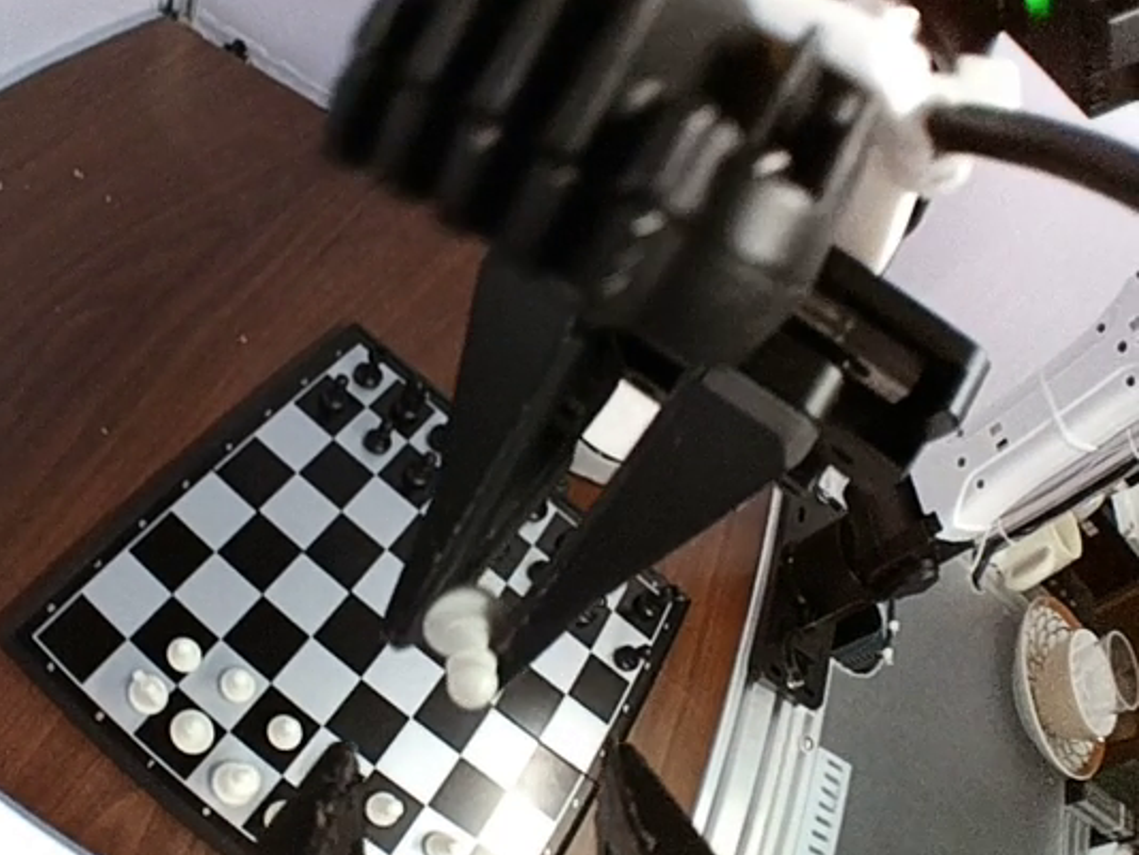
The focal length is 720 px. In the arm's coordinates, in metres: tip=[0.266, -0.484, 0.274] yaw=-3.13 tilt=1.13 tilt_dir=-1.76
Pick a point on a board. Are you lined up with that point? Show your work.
Board: pixel (265, 549)
Spot straight below the gripper: (270, 836)
Error right in the image ≈ -0.021 m
Error up in the image ≈ 0.139 m
Image right, in the arm's axes = (cos(yaw), sin(yaw)) = (cos(-3.13), sin(-3.13)) = (-1.000, -0.012)
Image up, in the arm's axes = (-sin(yaw), cos(yaw)) = (0.012, -1.000)
Move = error right × image right + error up × image up = -0.021 × (-1.000, -0.012) + 0.139 × (0.012, -1.000) = (0.023, -0.139) m
Target = tip + move = (0.266, -0.484) + (0.023, -0.139) = (0.289, -0.623) m
Distance to move = √(0.023² + (-0.139)²) = 0.141 m
Lined up (within 0.02 m)? 0.141 ≥ 0.02, so no
